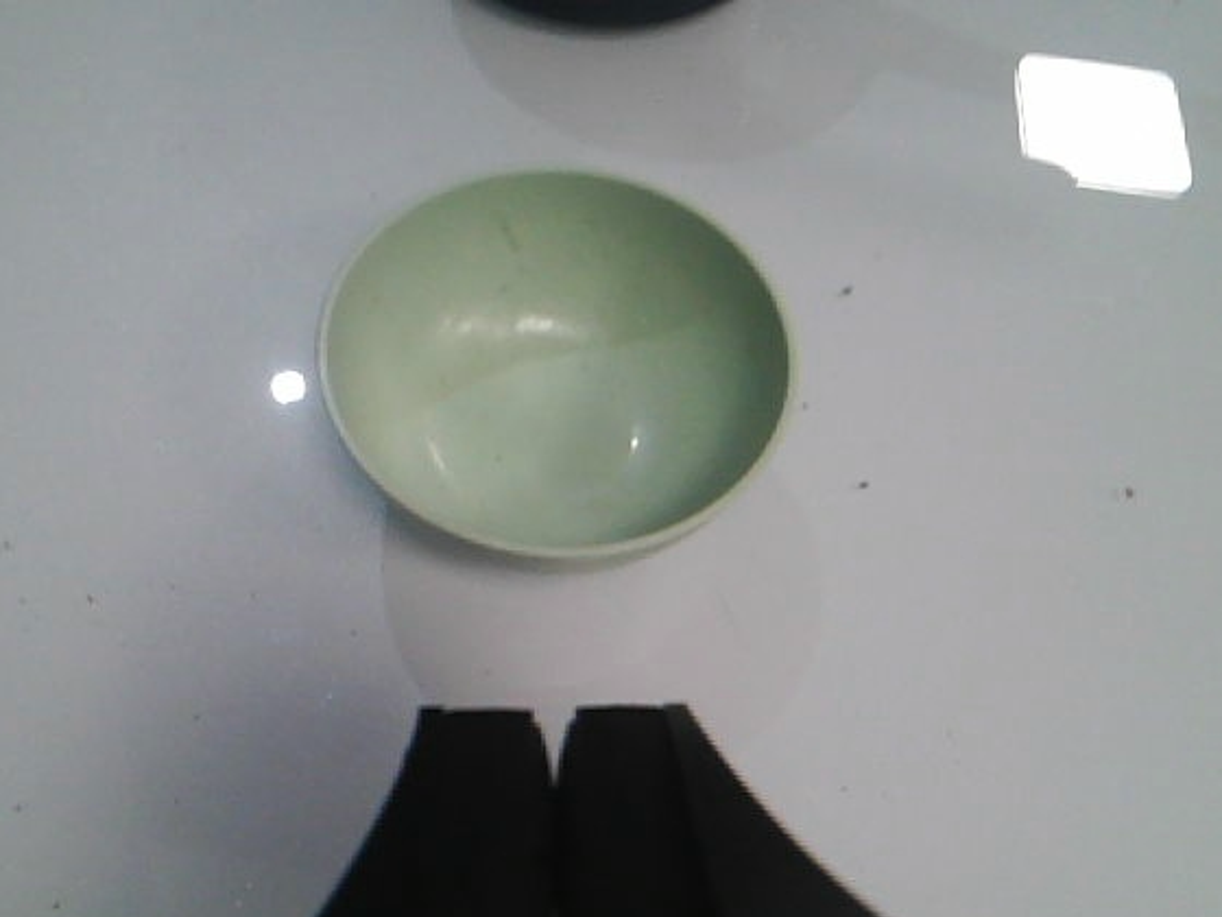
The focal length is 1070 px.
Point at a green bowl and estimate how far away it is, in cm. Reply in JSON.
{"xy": [557, 365], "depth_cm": 36.7}
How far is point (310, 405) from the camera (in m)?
0.35
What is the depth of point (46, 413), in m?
0.35
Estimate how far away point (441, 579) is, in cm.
32.8
